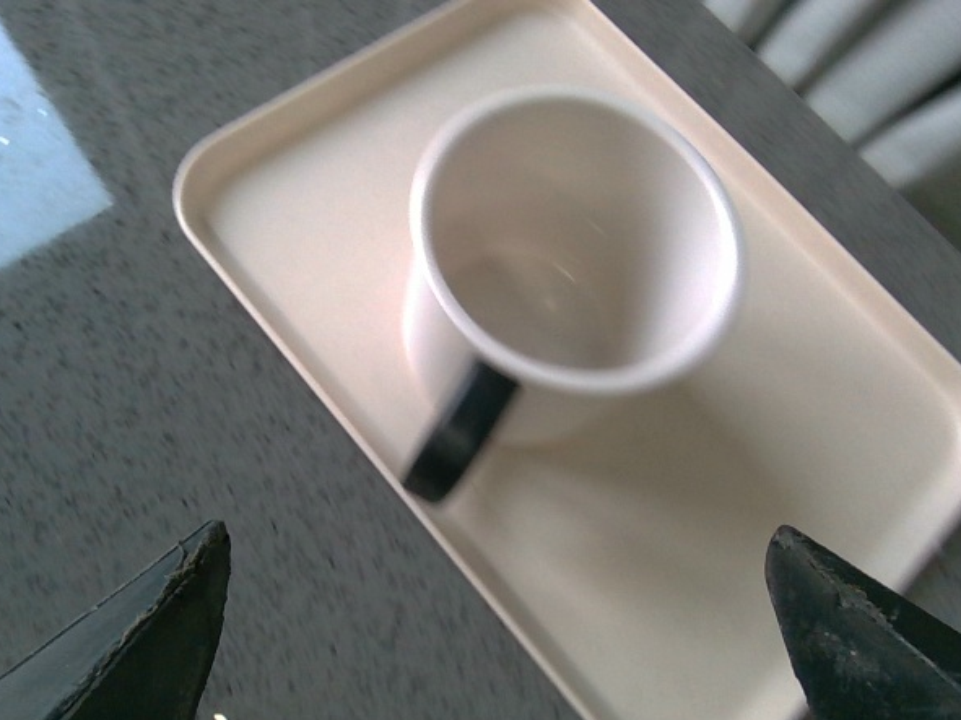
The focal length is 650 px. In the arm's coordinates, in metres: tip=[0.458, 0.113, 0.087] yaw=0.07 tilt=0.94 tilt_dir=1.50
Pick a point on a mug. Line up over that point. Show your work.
Mug: pixel (578, 268)
Going straight down, the gripper lands at: (383, 614)
Error right in the image ~ 0.069 m
Error up in the image ~ 0.136 m
Image right, in the arm's axes = (cos(yaw), sin(yaw)) = (cos(0.07), sin(0.07)) = (0.998, 0.070)
Image up, in the arm's axes = (-sin(yaw), cos(yaw)) = (-0.070, 0.998)
Move = error right * image right + error up * image up = 0.069 * (0.998, 0.070) + 0.136 * (-0.070, 0.998) = (0.059, 0.141) m
Target = tip + move = (0.458, 0.113) + (0.059, 0.141) = (0.517, 0.254) m
Length of the move = sqrt(0.059**2 + 0.141**2) = 0.153 m
Already lined up (within 0.02 m)? 0.153 >= 0.02, so no
